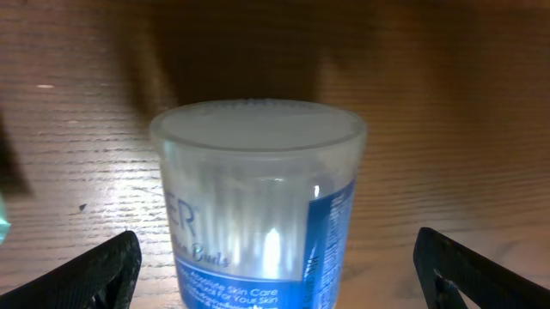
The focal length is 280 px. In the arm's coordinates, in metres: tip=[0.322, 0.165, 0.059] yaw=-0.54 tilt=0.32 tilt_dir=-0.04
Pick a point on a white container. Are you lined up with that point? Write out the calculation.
White container: pixel (279, 213)
Where the gripper would land: (271, 254)
Offset right in the picture ≈ 0.002 m
Offset up in the picture ≈ 0.015 m
Picture right, in the arm's axes = (cos(yaw), sin(yaw)) = (cos(-0.54), sin(-0.54)) = (0.858, -0.514)
Picture up, in the arm's axes = (-sin(yaw), cos(yaw)) = (0.514, 0.858)
Move = offset right · picture right + offset up · picture up = 0.002 · (0.858, -0.514) + 0.015 · (0.514, 0.858) = (0.009, 0.012) m
New position = tip + move = (0.322, 0.165) + (0.009, 0.012) = (0.331, 0.177) m
Distance to move = √(0.009² + 0.012²) = 0.015 m
Lined up (within 0.02 m)? 0.015 < 0.02, so yes
